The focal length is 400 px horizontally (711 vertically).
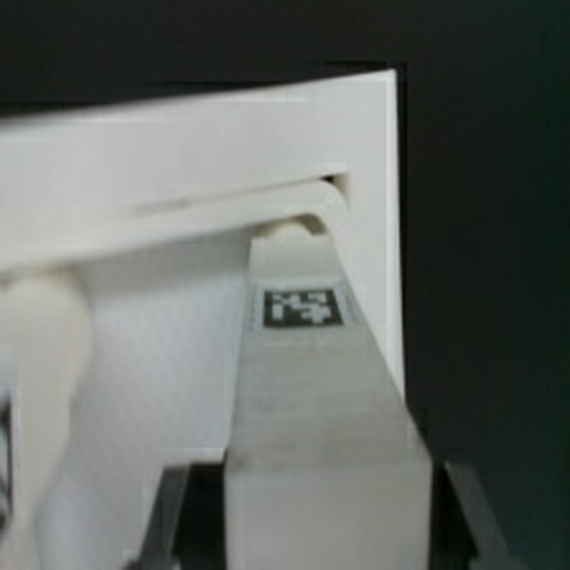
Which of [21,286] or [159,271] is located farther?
[159,271]

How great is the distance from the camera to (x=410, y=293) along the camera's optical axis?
20.0cm

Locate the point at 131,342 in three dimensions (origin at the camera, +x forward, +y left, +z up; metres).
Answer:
(0.184, 0.072, -0.016)

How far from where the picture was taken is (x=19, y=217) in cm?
14.7

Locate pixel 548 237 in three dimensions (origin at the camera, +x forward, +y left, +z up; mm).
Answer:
(207, -133, 12)

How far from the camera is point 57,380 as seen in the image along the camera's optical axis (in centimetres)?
14.6

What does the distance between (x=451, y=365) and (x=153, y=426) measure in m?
0.149

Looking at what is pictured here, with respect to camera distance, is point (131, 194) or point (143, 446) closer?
point (131, 194)

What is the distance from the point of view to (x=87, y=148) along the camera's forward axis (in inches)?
5.79

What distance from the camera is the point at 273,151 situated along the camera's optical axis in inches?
6.16

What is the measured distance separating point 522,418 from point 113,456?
210 millimetres

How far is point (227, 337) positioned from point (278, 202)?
0.169ft

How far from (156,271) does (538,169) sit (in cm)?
18.8

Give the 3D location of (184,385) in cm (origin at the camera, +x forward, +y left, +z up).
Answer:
(19.0, 4.9, -2.8)

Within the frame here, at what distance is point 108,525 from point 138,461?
2.3 cm

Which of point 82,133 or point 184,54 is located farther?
point 184,54

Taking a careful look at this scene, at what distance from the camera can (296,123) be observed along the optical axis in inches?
6.16

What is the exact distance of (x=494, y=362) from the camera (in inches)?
8.30

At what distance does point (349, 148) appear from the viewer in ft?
0.527

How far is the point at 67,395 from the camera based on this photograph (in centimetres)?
15.5

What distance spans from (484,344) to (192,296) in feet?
0.488
